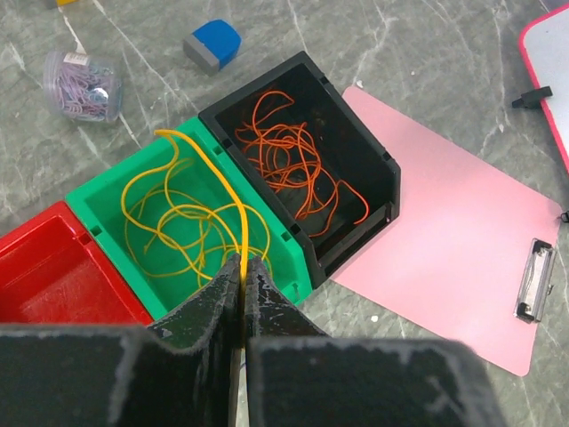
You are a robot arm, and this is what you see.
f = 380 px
Prompt: Could you figure out which of pixel x=378, y=204 and pixel x=476, y=227 is farther away?
Response: Farther: pixel x=476, y=227

Prompt: Could you figure out which of pixel x=475, y=161 and pixel x=60, y=190 is farther away?
Response: Farther: pixel x=475, y=161

Prompt: Could you figure out which of pixel x=384, y=79 and pixel x=4, y=41 is farther away?
Response: Farther: pixel x=384, y=79

Prompt: Can you tell how far pixel x=394, y=240 is from the camera in centimetres?
Response: Close to 42.1 cm.

Prompt: Pixel x=384, y=79 from pixel x=475, y=161, distance in centimetres?
Response: About 14.7 cm apart.

Prompt: Pixel x=476, y=227 from pixel x=394, y=240, distance in centimetres?
Response: Roughly 10.7 cm.

Prompt: how far is it pixel x=378, y=204 to pixel x=60, y=190
Report lengths in centimetres.
Response: 30.4 cm

